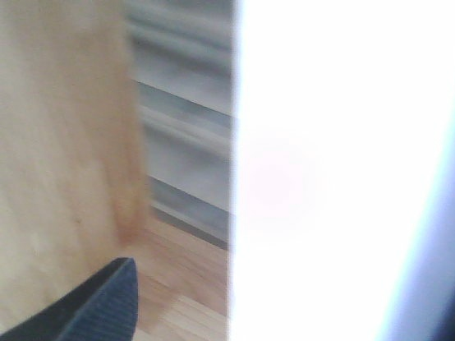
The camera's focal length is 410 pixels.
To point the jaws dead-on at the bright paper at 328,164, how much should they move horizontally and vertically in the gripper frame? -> Right: 0.016 metres, up: 0.041 metres
